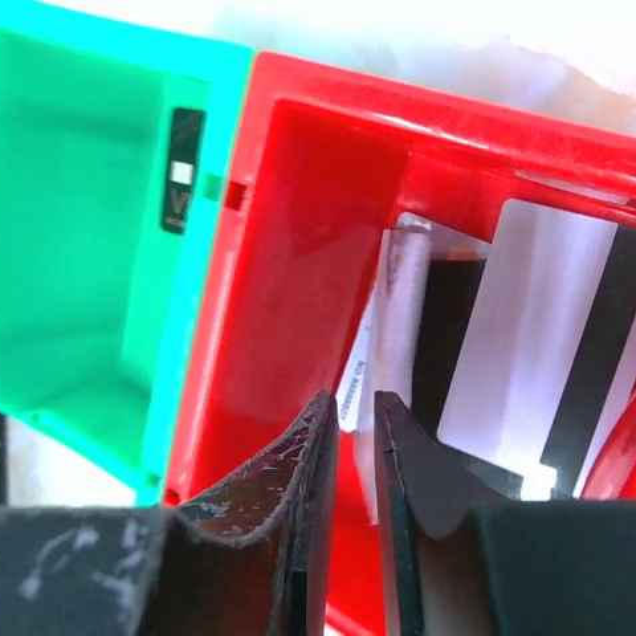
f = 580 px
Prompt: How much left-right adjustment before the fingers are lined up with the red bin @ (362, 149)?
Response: For the red bin: 0.1 centimeters to the right.

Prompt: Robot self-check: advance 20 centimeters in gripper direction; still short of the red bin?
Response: no

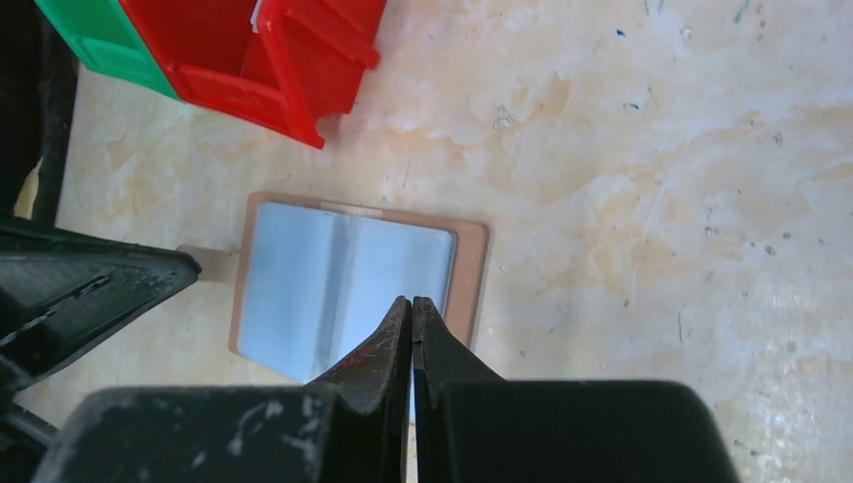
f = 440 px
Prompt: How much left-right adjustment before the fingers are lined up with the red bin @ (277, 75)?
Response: For the red bin: 6.4 centimeters to the left.

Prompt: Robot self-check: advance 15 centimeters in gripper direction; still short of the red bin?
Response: no

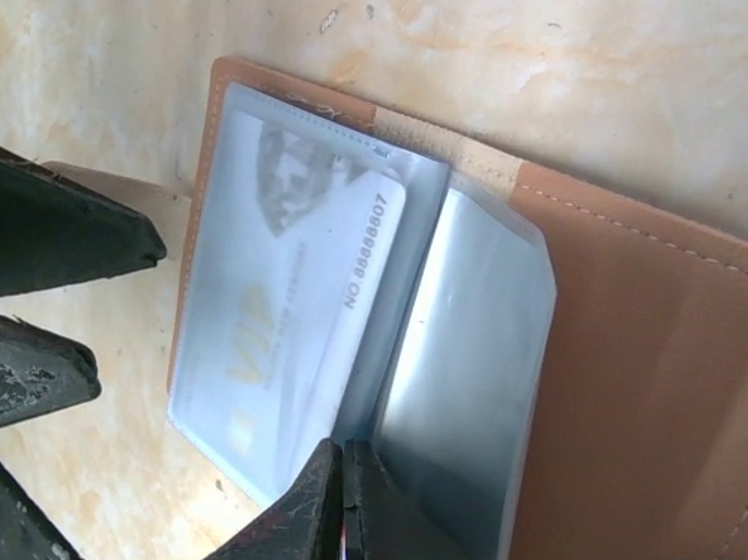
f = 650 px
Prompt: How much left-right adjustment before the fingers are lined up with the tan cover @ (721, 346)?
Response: For the tan cover: 5.8 centimeters to the right.

